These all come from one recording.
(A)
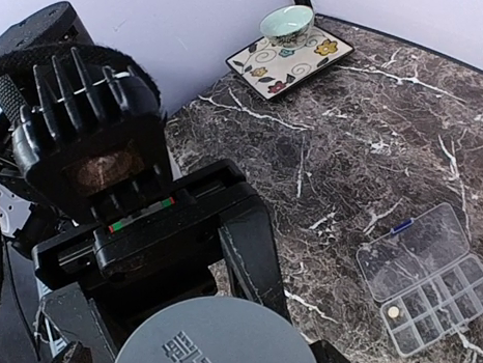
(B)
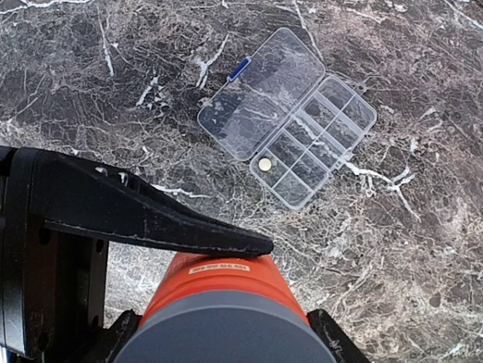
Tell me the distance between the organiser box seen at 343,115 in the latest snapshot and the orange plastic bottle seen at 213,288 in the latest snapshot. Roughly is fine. 273 mm
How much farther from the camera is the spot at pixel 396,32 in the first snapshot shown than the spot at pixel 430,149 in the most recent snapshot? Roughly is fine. 350 mm
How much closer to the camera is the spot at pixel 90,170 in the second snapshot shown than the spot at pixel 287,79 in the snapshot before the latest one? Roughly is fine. 565 mm
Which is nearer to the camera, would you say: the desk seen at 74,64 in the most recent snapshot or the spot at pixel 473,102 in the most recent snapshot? the spot at pixel 473,102 in the most recent snapshot
